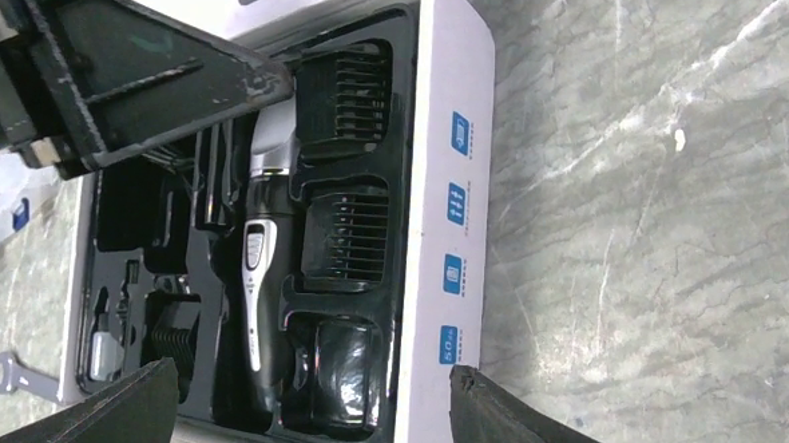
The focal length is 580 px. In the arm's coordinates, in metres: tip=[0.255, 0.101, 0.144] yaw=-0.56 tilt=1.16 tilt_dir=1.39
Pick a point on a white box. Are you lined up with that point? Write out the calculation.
White box: pixel (286, 19)
Where the gripper would land if it went straight down: (523, 378)
Error right in the picture ≈ -0.080 m
Error up in the picture ≈ 0.171 m
Picture right, in the arm's axes = (cos(yaw), sin(yaw)) = (cos(-0.56), sin(-0.56)) = (0.847, -0.531)
Picture up, in the arm's axes = (-sin(yaw), cos(yaw)) = (0.531, 0.847)
Move = error right * picture right + error up * picture up = -0.080 * (0.847, -0.531) + 0.171 * (0.531, 0.847) = (0.023, 0.187) m
New position = tip + move = (0.255, 0.101) + (0.023, 0.187) = (0.278, 0.288) m
Length of the move = sqrt(0.023^2 + 0.187^2) = 0.188 m
Lined up (within 0.02 m)? 0.188 >= 0.02, so no
